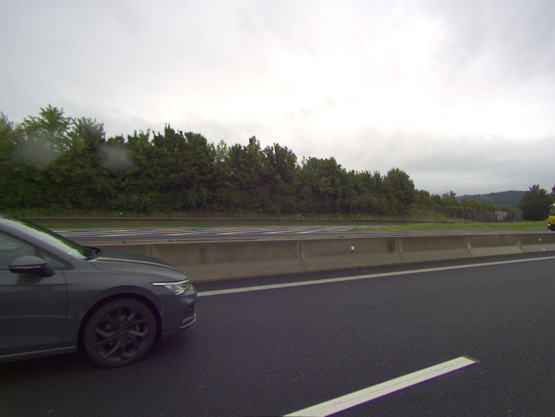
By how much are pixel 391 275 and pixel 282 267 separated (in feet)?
8.51

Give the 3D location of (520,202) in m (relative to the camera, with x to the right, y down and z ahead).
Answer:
(52.90, -1.32, 73.56)

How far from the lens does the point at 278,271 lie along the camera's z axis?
790cm

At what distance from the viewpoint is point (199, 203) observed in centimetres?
4479

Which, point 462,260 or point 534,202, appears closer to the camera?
point 462,260

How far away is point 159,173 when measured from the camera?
1586 inches

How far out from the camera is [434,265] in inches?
374

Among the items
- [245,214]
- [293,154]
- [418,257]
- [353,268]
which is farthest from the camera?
[293,154]

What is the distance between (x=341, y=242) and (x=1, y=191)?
1402 inches

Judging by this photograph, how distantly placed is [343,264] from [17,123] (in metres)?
41.9

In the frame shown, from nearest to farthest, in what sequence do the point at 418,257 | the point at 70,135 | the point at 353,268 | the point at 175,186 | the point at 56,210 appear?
the point at 353,268 < the point at 418,257 < the point at 56,210 < the point at 70,135 < the point at 175,186

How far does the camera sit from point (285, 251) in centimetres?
821

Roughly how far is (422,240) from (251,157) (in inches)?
1632

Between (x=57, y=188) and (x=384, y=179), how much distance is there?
6097 centimetres

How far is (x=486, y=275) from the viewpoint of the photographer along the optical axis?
8.10 metres

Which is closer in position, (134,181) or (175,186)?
(134,181)

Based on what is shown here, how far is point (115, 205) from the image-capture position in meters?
38.0

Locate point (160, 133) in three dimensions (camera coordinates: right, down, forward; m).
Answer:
(-14.89, -9.17, 43.79)

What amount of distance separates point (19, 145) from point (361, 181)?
57446mm

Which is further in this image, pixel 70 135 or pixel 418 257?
pixel 70 135

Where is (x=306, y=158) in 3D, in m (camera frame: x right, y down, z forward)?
(5.37, -8.86, 63.15)

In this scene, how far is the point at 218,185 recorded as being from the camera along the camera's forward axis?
47.8 metres

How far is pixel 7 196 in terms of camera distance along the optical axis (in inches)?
1251
